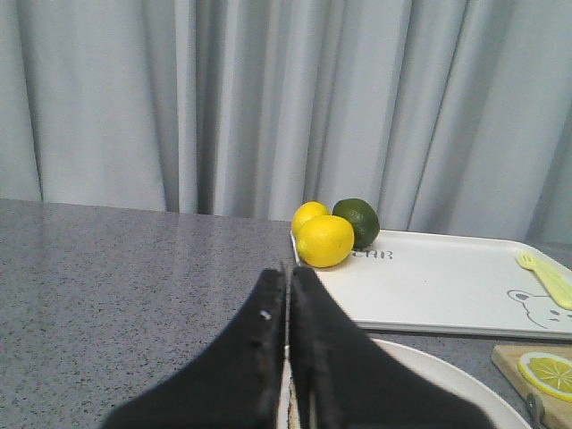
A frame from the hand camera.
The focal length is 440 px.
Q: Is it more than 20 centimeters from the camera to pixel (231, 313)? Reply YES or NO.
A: YES
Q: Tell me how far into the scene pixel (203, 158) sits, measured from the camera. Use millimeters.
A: Estimated at 744 millimeters.
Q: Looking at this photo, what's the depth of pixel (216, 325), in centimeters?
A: Somewhere near 41.7 centimeters.
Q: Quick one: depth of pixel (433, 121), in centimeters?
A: That's 70.7 centimeters.
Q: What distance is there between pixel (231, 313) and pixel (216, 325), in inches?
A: My estimate is 1.1 inches.
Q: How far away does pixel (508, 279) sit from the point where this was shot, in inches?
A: Roughly 23.0 inches.
